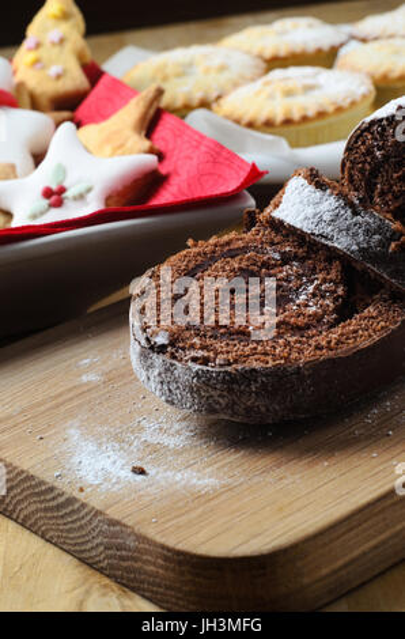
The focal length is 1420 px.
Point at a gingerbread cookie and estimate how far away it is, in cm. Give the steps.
Pixel: (124, 128)
Opposite edges: (91, 152), (162, 94)
Size in pixels = sqrt((162 - 91)^2 + (152 - 94)^2) = 92 px
True size: about 3.5 cm
Depth = focal length * true size / size in pixels = 1420 * 3.5 / 92 = 54.0 cm
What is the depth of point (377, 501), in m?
0.371
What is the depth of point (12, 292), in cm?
46.3
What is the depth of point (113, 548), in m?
0.375
